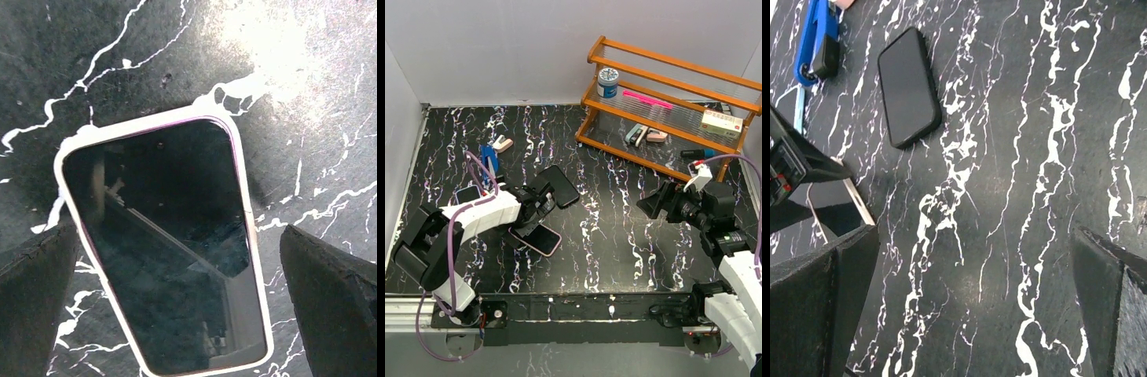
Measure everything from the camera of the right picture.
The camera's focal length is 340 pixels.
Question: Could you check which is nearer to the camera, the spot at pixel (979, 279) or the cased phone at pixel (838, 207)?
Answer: It's the spot at pixel (979, 279).

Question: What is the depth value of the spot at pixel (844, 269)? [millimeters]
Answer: I'd estimate 118mm.

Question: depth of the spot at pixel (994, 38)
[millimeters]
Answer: About 362mm from the camera.

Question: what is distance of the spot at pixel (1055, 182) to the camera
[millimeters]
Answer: The depth is 287mm.

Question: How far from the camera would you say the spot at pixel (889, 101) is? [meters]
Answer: The spot at pixel (889, 101) sits about 0.434m away.

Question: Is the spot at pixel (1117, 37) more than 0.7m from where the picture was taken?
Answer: no

